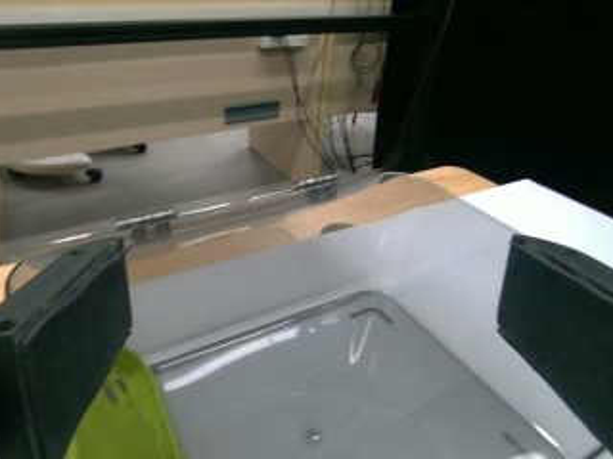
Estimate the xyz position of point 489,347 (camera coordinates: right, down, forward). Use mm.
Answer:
(105, 68, 251)

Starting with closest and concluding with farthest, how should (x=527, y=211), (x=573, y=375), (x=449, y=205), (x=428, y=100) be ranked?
1. (x=573, y=375)
2. (x=449, y=205)
3. (x=527, y=211)
4. (x=428, y=100)

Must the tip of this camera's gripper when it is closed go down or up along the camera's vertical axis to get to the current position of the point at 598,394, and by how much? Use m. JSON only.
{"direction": "down", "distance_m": 0.022}

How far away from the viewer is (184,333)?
0.257 metres

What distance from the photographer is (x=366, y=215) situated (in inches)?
11.09

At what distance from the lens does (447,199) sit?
0.823 ft

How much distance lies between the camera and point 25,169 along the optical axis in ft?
5.258

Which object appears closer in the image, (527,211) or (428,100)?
(527,211)

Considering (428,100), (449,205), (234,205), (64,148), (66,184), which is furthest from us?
(66,184)

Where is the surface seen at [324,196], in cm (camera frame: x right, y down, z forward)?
(1.0, -2.0, 25.4)

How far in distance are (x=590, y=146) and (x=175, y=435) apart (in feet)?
4.344

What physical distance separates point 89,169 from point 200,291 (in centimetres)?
171.3

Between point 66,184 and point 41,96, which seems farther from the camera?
point 66,184

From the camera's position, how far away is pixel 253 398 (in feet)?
0.770

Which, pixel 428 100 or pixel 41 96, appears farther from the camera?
pixel 428 100

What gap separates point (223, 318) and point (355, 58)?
4.728ft

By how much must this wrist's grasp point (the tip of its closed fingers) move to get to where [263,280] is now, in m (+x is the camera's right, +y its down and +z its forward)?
(-0.027, 0.025, 0.152)

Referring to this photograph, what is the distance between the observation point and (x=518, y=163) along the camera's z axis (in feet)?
4.529

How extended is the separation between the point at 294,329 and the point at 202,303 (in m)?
0.068

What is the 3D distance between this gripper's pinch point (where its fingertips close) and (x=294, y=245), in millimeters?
150

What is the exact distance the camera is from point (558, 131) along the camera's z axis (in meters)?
1.251

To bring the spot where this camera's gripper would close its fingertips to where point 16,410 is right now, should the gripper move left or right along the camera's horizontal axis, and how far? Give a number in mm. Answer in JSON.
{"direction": "left", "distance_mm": 40}

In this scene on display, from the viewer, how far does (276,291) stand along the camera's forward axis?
28.0cm

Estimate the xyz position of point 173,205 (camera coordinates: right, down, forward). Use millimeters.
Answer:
(-529, -95, 1606)

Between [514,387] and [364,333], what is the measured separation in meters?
0.090

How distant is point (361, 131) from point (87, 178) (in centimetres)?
138.9

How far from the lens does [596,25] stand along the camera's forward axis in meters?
1.103
